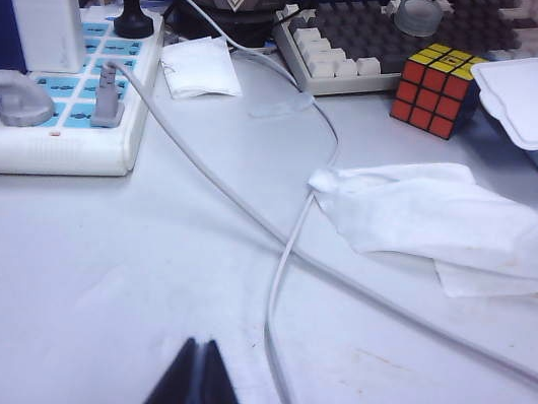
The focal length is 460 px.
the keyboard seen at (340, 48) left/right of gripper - right
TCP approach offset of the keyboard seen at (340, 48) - 39.3 cm
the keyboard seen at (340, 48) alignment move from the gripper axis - right 9.9 cm and down 4.4 cm
